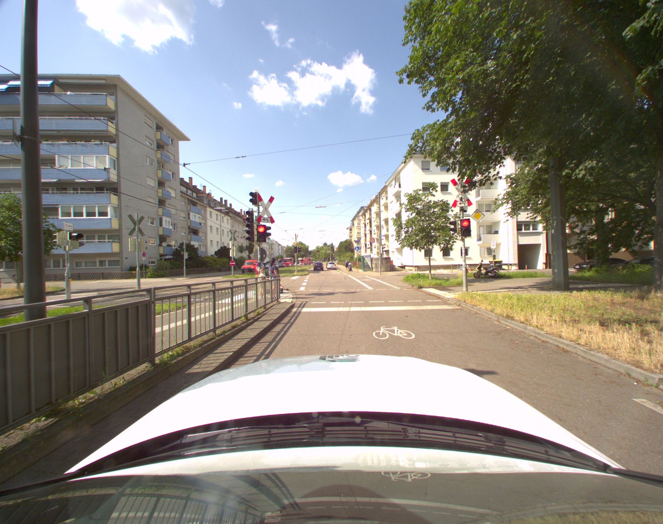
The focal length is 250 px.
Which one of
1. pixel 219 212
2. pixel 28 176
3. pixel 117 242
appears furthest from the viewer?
pixel 219 212

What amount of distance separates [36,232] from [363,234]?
68.7m

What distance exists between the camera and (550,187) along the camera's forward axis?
946cm

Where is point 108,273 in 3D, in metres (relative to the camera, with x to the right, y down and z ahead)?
(-26.45, 1.53, 28.81)

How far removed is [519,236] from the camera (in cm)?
2914

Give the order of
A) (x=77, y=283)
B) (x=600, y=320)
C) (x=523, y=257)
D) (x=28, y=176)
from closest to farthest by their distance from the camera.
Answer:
(x=28, y=176) → (x=600, y=320) → (x=77, y=283) → (x=523, y=257)

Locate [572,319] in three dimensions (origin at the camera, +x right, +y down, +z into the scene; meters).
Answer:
(5.02, 1.24, 5.27)

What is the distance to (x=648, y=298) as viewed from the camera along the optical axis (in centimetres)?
609

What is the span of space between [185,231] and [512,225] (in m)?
50.6

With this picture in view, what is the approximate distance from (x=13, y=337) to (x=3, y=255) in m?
22.9

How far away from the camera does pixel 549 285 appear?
10.9m

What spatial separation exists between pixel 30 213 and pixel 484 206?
37.8m

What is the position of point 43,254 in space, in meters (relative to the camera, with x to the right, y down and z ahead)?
(-2.50, -0.05, 2.12)

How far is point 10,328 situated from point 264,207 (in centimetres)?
960

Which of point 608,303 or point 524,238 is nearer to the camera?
point 608,303

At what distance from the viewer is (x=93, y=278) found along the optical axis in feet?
92.8

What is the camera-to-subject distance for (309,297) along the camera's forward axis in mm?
10237

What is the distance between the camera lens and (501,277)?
1749cm

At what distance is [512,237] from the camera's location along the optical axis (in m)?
29.2

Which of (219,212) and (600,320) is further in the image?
(219,212)

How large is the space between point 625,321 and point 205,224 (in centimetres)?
5886

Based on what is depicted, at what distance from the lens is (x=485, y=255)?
3228 cm

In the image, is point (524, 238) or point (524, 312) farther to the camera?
point (524, 238)
